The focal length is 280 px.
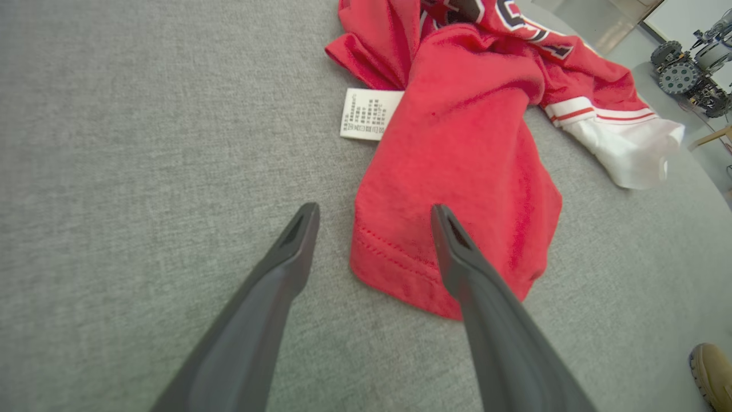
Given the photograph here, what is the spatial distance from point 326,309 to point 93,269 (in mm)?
77

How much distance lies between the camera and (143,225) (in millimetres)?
95

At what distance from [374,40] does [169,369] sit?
0.171 meters

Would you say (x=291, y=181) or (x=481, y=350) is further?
(x=291, y=181)

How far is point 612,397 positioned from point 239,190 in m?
0.218

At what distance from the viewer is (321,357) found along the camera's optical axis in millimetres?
97

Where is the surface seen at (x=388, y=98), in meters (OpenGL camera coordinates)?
(0.011, 0.050, -0.141)

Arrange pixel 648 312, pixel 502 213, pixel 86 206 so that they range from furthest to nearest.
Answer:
1. pixel 648 312
2. pixel 502 213
3. pixel 86 206

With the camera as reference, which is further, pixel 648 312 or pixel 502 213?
pixel 648 312

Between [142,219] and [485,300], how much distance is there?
113mm

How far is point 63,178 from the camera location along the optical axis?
0.305ft

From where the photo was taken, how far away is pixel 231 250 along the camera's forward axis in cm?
10.1

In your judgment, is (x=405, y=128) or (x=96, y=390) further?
(x=405, y=128)

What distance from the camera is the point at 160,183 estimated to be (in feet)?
0.338

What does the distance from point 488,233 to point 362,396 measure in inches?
3.18

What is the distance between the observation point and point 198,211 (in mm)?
103

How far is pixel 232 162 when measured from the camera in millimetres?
116

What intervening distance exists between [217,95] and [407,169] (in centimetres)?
9.5

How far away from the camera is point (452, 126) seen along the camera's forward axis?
12.9cm

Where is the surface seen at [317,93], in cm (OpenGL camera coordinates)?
(-2.6, 5.6, -15.1)

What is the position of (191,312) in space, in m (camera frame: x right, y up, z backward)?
(-0.057, -0.038, -0.089)

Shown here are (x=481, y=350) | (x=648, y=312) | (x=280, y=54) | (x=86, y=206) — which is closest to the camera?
(x=481, y=350)

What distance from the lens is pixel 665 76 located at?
5.726 feet
